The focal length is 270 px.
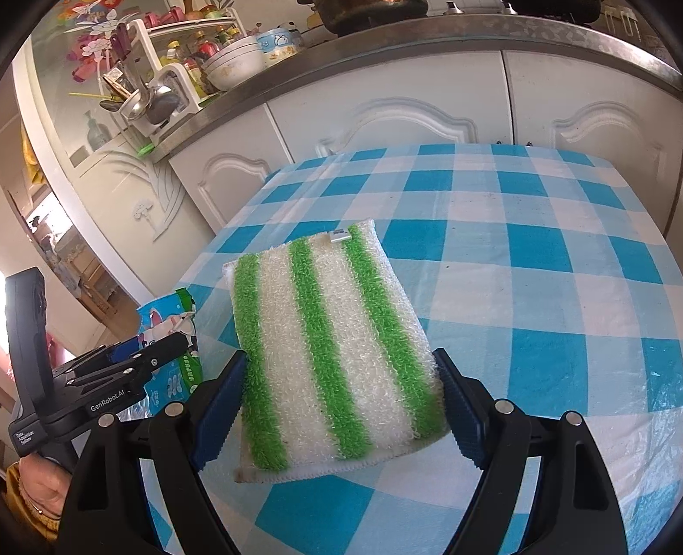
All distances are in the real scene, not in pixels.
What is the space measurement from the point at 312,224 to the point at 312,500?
0.873ft

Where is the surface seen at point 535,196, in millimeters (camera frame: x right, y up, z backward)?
(206, 87, -220)

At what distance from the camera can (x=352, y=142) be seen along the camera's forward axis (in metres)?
0.43

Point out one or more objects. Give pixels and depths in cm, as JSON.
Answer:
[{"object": "green-and-white striped sponge cloth", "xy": [328, 343], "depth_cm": 10.9}]

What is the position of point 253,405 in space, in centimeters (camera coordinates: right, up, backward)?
(-3.6, -5.2, -9.6)

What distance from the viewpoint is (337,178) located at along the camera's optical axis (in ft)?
1.23

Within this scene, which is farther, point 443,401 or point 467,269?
point 467,269

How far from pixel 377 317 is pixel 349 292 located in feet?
0.06

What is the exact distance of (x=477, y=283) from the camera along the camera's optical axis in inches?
6.95

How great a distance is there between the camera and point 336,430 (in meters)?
0.09

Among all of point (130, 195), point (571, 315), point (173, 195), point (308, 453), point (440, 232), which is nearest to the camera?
point (308, 453)

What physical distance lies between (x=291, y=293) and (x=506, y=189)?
10.09 inches

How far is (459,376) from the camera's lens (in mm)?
86

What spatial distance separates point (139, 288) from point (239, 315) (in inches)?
28.16

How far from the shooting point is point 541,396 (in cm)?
10.7

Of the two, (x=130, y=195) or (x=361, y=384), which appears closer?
(x=361, y=384)

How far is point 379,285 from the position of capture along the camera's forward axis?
0.13 metres

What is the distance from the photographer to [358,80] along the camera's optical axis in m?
0.34
